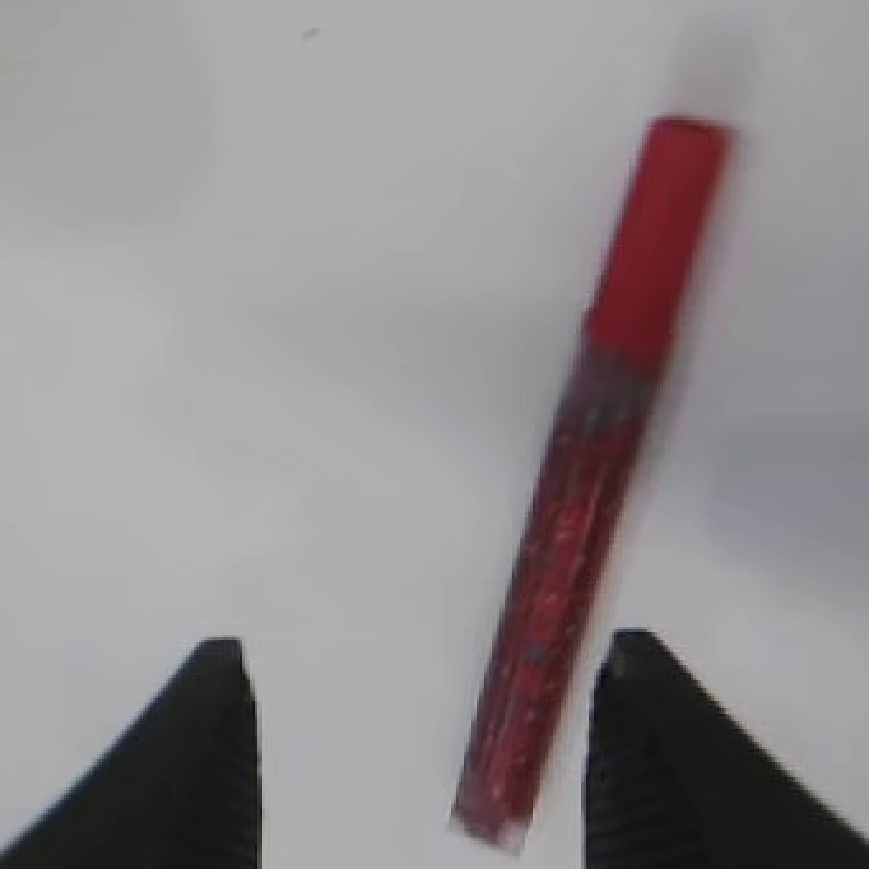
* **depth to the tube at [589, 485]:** 19.0 cm.
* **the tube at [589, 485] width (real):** 1.4 cm.
